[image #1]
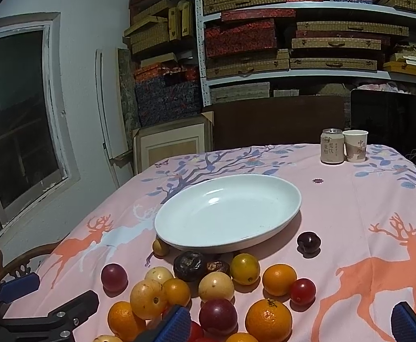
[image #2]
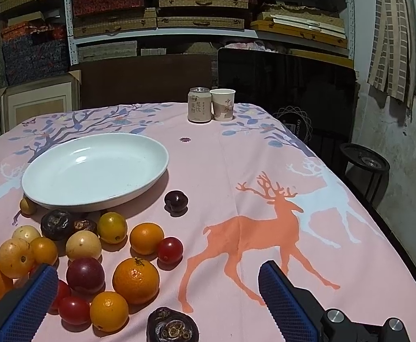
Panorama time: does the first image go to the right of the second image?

no

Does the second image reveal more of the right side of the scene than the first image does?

yes

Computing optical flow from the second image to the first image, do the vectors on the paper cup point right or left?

right

